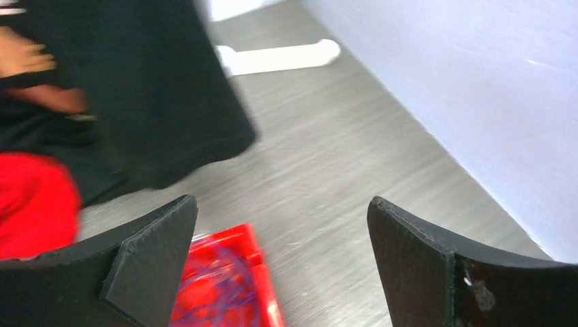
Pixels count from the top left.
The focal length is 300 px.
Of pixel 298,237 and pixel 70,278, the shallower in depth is pixel 70,278.
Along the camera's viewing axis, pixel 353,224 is 340 mm out.
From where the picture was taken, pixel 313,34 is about 510 mm away.
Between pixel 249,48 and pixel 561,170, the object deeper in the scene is pixel 249,48.
